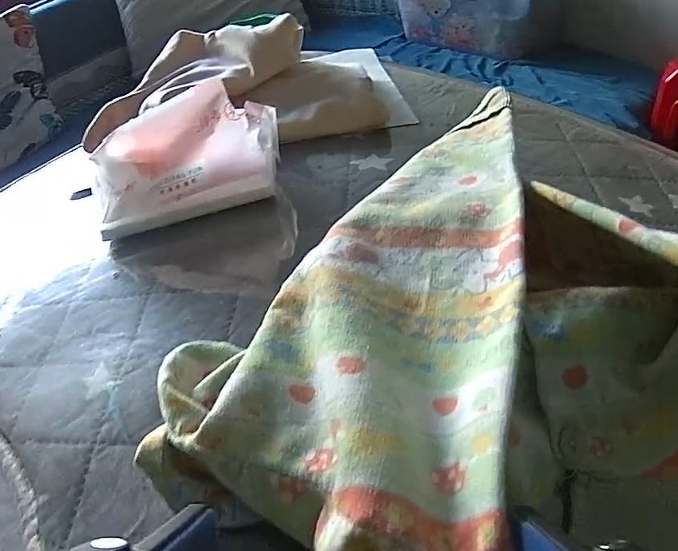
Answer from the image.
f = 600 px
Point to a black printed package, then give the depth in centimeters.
I can't answer that: there isn't a black printed package in the photo.
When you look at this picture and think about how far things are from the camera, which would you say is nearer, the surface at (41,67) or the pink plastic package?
The pink plastic package
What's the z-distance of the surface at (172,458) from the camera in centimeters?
Around 19.8 cm
